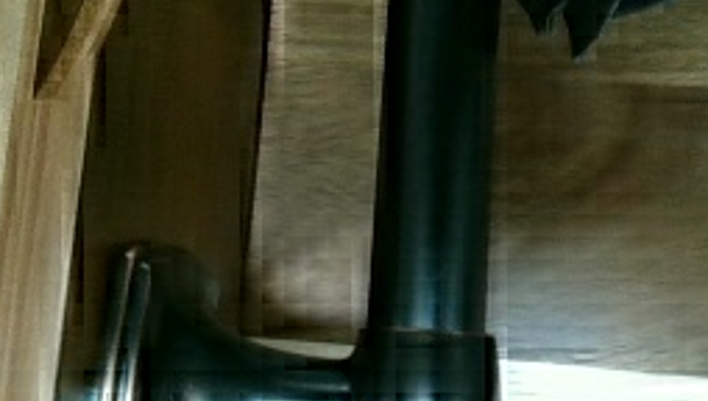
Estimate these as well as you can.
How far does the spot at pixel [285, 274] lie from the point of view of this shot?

0.222 metres.

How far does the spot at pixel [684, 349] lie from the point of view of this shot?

0.206 metres.

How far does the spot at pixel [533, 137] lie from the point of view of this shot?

0.220 metres.

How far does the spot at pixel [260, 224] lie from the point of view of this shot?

0.226 metres.

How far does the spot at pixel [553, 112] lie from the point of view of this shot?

0.220 metres.

